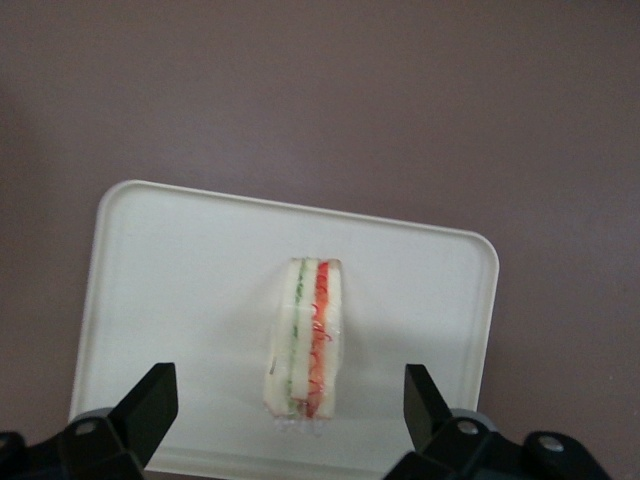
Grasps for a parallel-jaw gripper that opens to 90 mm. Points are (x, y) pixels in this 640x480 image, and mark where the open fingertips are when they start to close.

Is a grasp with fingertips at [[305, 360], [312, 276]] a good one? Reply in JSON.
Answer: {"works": false, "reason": "finger_hits_object"}

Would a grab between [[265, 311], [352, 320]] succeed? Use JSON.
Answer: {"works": true}

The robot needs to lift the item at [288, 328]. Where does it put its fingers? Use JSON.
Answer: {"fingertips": [[262, 331], [349, 338]]}

